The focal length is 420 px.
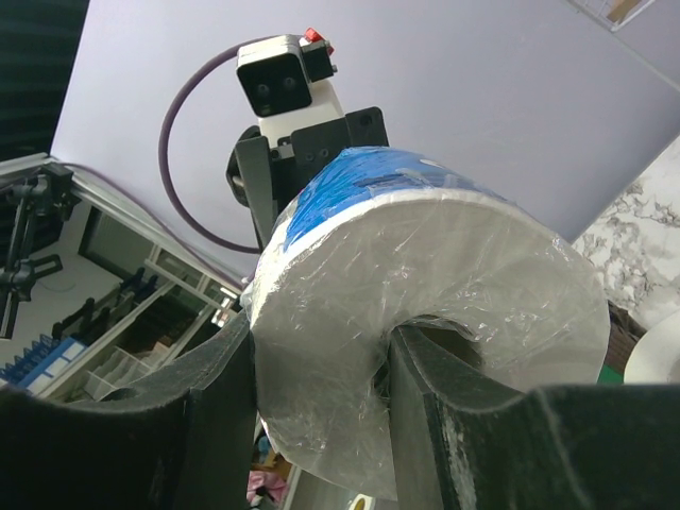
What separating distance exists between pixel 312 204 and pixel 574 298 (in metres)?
0.08

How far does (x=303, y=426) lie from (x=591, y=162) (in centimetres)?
70.7

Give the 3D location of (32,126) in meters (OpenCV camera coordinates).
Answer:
(-2.016, -0.846, 2.675)

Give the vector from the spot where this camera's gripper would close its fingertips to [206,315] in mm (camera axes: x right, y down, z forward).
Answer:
(-896, 363, 2609)

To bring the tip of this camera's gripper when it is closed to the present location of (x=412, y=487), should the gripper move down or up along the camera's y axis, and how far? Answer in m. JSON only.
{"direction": "down", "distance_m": 0.032}

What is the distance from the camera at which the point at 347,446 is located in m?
0.13

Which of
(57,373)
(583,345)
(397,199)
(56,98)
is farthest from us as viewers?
(56,98)

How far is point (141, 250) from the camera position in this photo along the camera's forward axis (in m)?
2.83

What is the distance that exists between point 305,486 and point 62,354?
143.2cm

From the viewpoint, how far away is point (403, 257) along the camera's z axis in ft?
0.36

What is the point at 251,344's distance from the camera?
118mm

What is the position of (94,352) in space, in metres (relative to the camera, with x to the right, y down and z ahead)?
(-1.295, 0.494, 2.150)

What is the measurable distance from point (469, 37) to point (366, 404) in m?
0.65

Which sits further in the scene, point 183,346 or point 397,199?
point 183,346

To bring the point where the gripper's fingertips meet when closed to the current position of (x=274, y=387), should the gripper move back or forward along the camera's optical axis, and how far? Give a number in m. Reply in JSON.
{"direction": "back", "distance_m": 0.025}

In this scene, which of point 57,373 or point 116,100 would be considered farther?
point 57,373

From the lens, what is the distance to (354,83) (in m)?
0.69

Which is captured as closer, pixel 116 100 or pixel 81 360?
pixel 116 100

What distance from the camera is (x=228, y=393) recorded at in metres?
0.10

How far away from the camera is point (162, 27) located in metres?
0.70

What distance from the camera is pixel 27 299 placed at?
28.18 inches

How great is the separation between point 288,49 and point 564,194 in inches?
23.68

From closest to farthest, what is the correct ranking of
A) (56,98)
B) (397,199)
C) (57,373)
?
1. (397,199)
2. (57,373)
3. (56,98)

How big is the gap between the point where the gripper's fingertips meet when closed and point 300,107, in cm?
17.6

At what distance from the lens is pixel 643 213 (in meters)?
0.56

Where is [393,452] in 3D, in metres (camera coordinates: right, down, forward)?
(0.016, 0.061, 0.129)

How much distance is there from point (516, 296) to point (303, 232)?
2.49 inches
